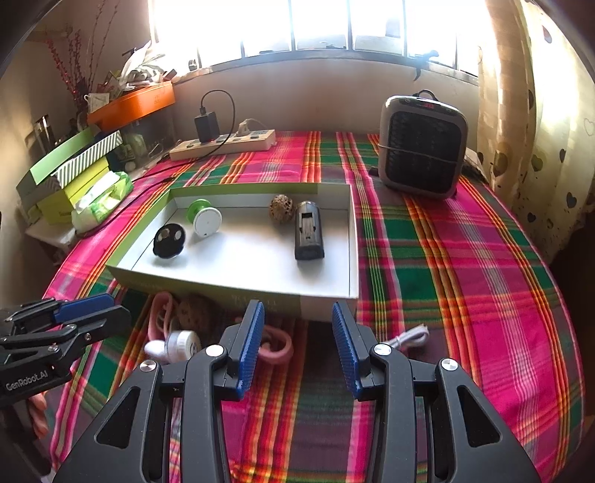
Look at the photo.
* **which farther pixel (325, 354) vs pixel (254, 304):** pixel (325, 354)
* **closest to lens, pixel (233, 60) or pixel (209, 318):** pixel (209, 318)
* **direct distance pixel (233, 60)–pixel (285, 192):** 49.9 centimetres
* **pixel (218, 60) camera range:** 44.7 centimetres
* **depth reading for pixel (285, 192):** 25.6 centimetres
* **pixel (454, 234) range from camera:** 22.2 centimetres
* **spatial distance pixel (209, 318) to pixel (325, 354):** 9.0 centimetres
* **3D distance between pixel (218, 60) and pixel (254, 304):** 67.5 centimetres
